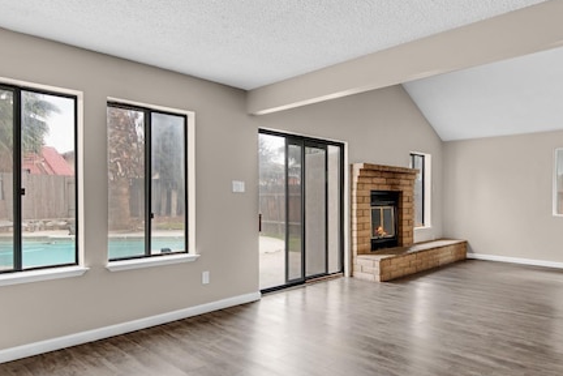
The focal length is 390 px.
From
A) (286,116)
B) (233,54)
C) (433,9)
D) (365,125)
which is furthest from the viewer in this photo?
(365,125)

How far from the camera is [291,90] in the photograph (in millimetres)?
4223

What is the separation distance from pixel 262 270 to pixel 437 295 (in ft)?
7.46

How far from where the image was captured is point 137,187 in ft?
12.8

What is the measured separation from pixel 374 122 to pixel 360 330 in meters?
4.02

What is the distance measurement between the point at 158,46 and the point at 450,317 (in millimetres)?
3849

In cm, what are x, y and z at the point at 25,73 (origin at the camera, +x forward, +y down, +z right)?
(318, -90, -203)

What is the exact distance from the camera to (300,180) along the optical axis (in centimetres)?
556

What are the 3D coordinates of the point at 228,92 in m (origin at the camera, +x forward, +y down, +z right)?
(4.57, -1.09, -0.60)

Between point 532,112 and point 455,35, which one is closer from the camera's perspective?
point 455,35

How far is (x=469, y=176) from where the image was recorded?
8.06 metres

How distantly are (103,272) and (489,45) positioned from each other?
3.64 metres

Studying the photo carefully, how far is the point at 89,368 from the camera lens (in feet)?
9.34

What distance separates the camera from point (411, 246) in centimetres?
709

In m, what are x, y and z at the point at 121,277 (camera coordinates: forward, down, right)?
(3.65, 0.84, -1.49)

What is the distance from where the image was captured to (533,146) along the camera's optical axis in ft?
23.6

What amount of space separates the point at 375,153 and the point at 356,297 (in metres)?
2.76

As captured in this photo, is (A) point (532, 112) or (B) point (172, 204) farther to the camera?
(A) point (532, 112)

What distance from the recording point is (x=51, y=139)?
341 cm

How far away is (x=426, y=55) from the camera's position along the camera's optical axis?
318 centimetres

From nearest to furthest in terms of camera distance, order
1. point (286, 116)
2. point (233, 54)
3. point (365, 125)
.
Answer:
point (233, 54), point (286, 116), point (365, 125)

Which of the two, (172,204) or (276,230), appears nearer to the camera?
(172,204)

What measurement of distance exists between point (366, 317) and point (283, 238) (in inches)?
66.4
